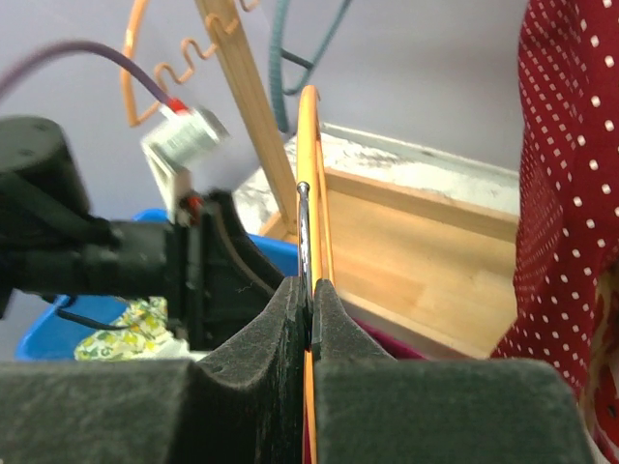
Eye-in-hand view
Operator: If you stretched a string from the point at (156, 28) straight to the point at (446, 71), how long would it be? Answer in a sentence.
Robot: In the real scene, the point at (156, 28) and the point at (446, 71) are separated by 19.7 in, point to point.
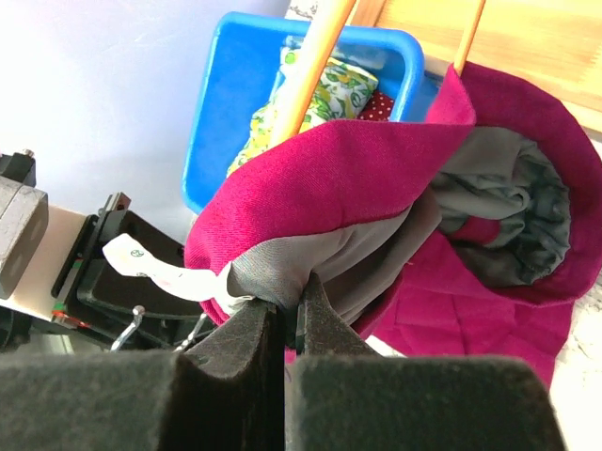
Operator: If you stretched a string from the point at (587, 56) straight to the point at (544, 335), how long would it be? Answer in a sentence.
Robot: In the real scene, the point at (587, 56) and the point at (544, 335) are separated by 10.6 in, point to point.
